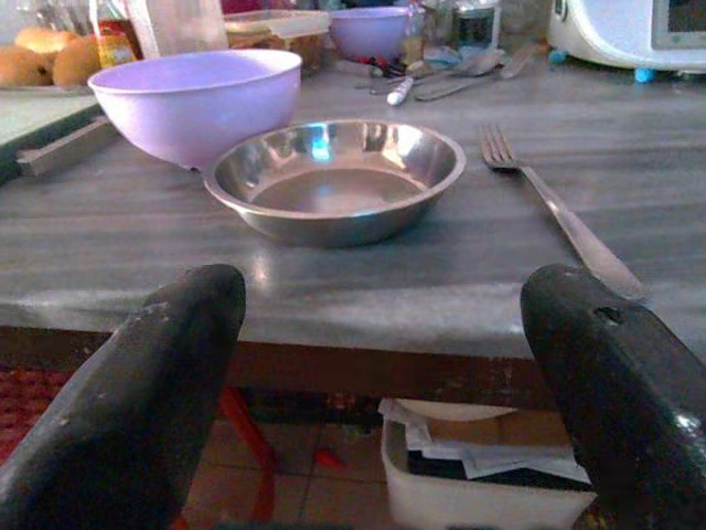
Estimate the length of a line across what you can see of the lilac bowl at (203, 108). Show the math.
Real size: about 11.8 cm
Edge pixels: (110, 119), (296, 99)
Size in pixels = sqrt((296 - 110)^2 + (119 - 99)^2) = 187 px
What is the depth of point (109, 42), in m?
0.473
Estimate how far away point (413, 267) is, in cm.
19.8
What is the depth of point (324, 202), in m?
0.252
